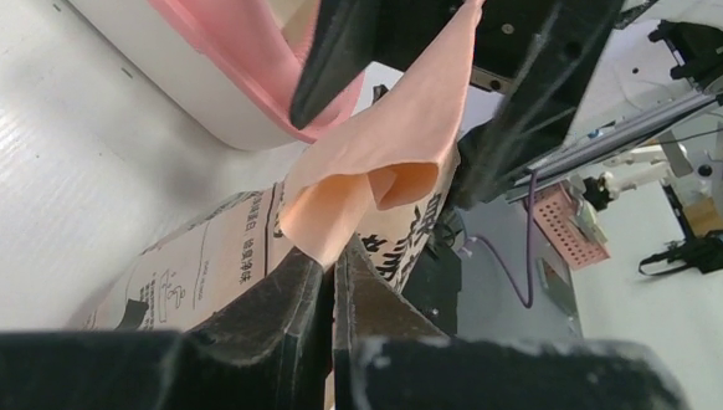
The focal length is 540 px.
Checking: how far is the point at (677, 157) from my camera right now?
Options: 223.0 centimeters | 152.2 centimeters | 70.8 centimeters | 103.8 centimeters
103.8 centimeters
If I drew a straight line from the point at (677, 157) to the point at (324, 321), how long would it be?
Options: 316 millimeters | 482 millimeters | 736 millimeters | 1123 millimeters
1123 millimeters
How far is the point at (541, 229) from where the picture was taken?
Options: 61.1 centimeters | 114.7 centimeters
114.7 centimeters
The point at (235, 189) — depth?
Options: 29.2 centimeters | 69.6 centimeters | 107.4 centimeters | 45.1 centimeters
45.1 centimeters
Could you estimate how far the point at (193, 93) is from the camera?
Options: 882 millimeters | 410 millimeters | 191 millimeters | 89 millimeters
410 millimeters
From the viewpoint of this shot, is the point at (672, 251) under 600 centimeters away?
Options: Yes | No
Yes
